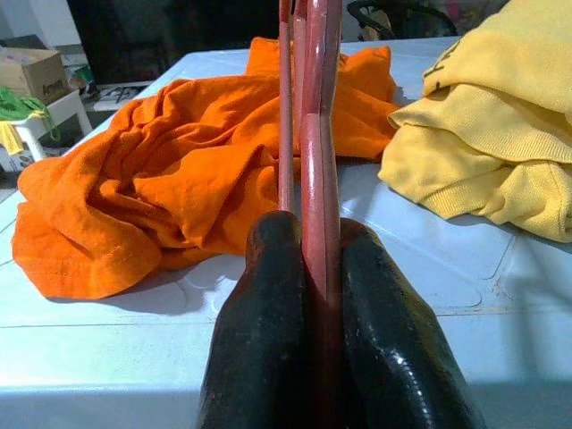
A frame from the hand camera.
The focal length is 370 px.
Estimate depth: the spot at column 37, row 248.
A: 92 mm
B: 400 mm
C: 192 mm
C: 192 mm
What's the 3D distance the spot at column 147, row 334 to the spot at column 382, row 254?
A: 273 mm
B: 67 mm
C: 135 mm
C: 135 mm
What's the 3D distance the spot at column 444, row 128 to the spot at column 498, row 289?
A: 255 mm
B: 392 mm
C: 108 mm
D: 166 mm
C: 108 mm
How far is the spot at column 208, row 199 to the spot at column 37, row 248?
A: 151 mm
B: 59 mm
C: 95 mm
C: 95 mm
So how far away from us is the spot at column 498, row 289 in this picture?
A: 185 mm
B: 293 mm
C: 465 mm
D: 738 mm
A: 185 mm
